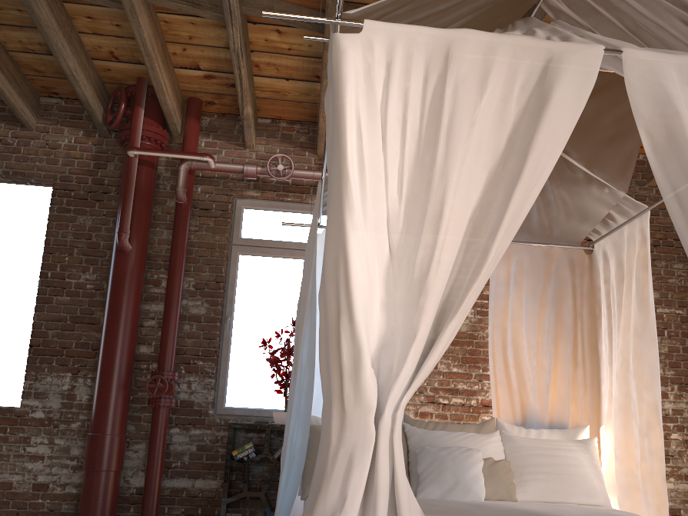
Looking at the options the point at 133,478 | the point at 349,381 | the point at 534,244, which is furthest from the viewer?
the point at 133,478

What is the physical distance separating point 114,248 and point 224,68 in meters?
1.58

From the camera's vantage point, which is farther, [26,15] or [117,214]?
[117,214]

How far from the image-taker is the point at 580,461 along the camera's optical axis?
12.4ft

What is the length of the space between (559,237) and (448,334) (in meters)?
2.64

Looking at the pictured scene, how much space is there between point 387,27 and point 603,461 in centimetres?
303

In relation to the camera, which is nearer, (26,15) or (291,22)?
(291,22)

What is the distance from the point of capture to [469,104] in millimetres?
2093

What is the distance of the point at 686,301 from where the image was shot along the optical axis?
5709 millimetres

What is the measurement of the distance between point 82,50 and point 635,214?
153 inches

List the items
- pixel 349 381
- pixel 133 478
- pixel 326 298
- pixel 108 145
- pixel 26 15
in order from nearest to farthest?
pixel 349 381
pixel 326 298
pixel 26 15
pixel 133 478
pixel 108 145

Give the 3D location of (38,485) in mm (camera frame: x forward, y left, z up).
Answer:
(5037, 2245, -1683)

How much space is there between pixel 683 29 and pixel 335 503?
2.14 m

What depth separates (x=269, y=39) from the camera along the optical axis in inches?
188

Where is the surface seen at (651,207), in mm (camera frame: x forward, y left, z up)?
(3591, -1653, 274)

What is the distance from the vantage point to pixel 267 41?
15.7 ft

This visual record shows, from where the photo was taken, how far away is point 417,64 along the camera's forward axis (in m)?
2.14

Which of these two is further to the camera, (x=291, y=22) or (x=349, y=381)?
(x=291, y=22)

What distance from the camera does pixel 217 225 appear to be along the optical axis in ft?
18.4

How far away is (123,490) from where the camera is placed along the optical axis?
16.6 feet

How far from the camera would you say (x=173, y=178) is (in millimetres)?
5675

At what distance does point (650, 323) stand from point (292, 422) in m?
1.98

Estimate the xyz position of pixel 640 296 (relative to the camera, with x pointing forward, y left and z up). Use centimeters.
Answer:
(366, -164, -21)
